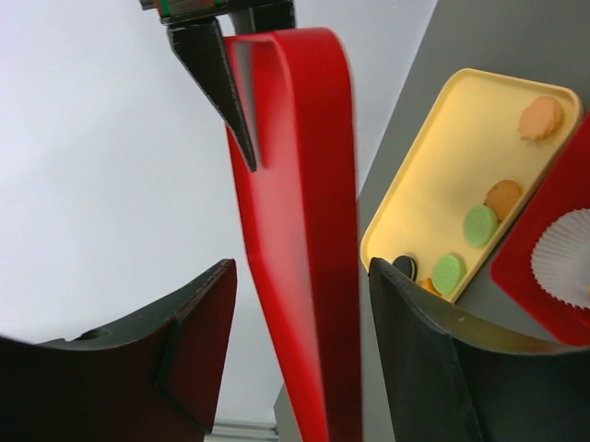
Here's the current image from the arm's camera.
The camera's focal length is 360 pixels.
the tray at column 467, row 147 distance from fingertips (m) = 0.362
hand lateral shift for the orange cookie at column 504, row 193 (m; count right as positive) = 0.200
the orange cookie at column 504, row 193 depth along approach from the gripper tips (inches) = 6.7
